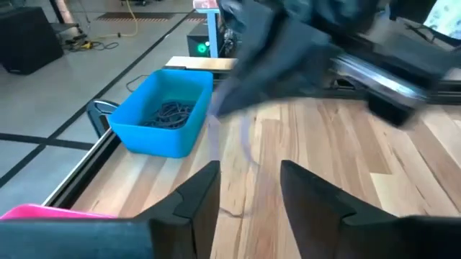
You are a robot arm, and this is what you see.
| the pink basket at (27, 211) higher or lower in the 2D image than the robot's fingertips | Lower |
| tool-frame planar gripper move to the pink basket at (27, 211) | Left by 22.1 cm, down by 10.3 cm |
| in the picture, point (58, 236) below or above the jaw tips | Below |
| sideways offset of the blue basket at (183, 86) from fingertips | Left by 11.4 cm |
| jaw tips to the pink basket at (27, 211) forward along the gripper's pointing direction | 9.8 cm |
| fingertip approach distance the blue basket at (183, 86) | 39.7 cm |
